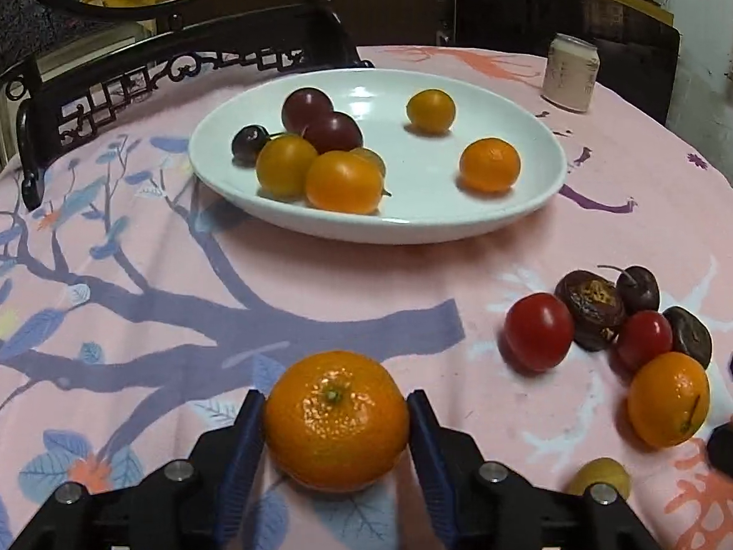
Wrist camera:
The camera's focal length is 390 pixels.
* **estimated width of the orange @ (335,410):** 4.2 centimeters
* **depth of the tangerine @ (488,164):** 20.0 centimeters
* **line length the white plate @ (426,175) to the orange @ (335,410):** 18.4 centimeters
